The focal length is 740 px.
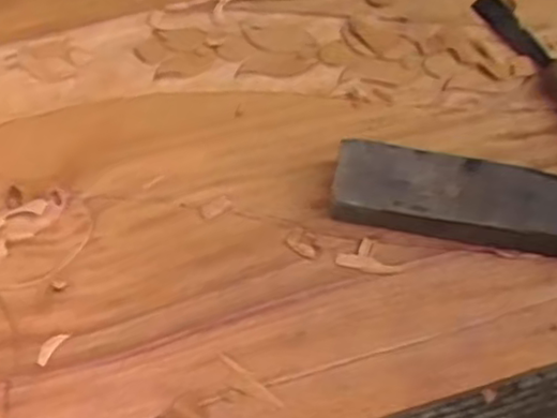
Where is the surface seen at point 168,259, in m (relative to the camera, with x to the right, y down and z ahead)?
(-0.086, 0.040, 0.575)

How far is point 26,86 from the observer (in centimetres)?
64.7

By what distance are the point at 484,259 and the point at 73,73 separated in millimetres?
385

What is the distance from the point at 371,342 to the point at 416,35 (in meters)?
0.279

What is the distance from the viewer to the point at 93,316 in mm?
558

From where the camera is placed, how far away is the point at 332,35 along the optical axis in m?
0.653

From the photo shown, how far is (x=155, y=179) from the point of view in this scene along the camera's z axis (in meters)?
0.610

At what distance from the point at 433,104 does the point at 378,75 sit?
0.054m

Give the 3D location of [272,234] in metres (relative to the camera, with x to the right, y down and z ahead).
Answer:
(-0.005, 0.020, 0.584)

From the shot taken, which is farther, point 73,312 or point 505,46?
point 505,46

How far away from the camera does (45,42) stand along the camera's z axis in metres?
0.653

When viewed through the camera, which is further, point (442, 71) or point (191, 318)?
point (442, 71)

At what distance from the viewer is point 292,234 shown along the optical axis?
573mm

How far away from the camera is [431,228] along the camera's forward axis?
0.566 m

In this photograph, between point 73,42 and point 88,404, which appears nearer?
point 88,404

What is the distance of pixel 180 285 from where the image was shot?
566mm

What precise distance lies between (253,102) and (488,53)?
20.9 cm

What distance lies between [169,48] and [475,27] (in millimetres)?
270

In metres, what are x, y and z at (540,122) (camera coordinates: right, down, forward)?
(0.218, -0.072, 0.611)

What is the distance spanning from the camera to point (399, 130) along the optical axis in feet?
2.017

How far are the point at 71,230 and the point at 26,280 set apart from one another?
51 mm
